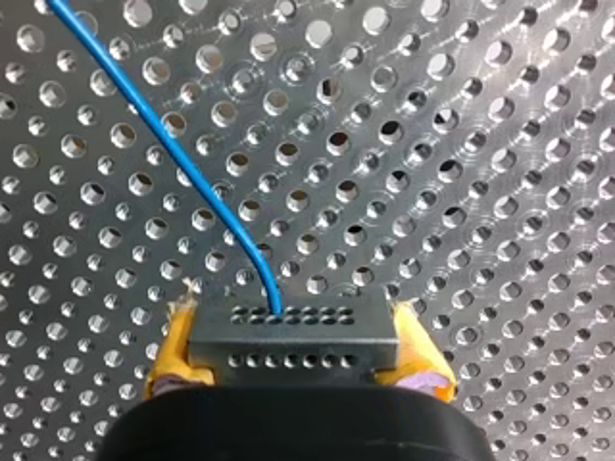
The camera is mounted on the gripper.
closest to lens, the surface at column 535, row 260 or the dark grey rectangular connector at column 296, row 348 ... the dark grey rectangular connector at column 296, row 348
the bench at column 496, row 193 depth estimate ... 234 mm
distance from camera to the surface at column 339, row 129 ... 221 mm
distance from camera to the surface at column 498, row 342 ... 266 mm
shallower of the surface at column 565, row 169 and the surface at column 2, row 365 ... the surface at column 565, row 169
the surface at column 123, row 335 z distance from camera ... 262 mm
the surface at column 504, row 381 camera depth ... 276 mm
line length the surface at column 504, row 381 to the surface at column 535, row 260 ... 63 mm
